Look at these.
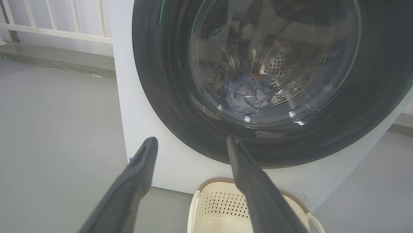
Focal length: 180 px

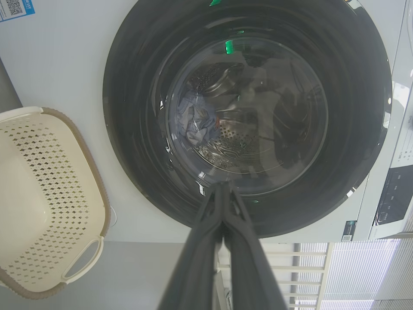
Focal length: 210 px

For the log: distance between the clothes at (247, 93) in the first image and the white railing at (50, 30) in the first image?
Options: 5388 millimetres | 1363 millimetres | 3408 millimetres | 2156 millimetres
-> 1363 millimetres
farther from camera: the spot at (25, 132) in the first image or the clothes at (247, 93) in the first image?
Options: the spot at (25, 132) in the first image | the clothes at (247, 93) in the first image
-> the spot at (25, 132) in the first image
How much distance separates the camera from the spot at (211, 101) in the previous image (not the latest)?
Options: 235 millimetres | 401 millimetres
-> 401 millimetres
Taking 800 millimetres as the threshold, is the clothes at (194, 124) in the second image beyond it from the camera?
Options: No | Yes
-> No
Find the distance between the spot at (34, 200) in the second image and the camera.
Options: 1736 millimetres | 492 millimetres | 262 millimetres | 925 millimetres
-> 492 millimetres
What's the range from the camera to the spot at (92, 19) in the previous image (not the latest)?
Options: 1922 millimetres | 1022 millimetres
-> 1022 millimetres
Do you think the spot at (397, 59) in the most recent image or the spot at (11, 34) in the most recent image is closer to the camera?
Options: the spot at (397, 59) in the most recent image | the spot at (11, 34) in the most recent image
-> the spot at (397, 59) in the most recent image
